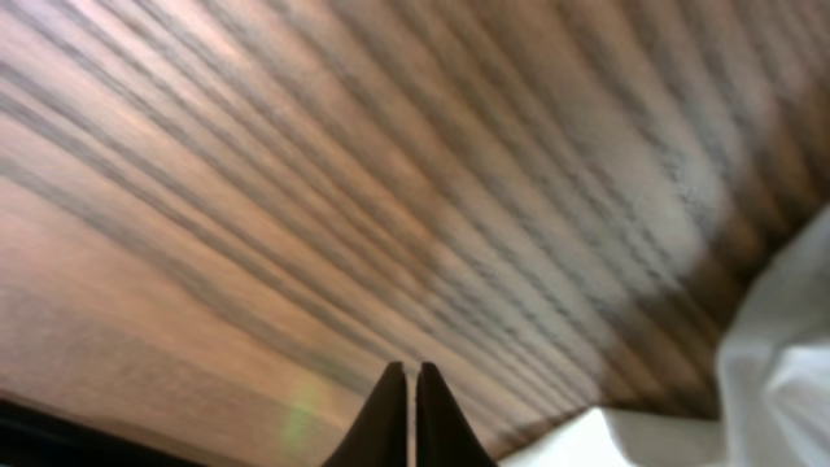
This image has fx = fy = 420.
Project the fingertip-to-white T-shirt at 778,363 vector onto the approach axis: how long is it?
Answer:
Still 7 mm.
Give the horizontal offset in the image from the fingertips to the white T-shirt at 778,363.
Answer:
90 mm right, roughly.
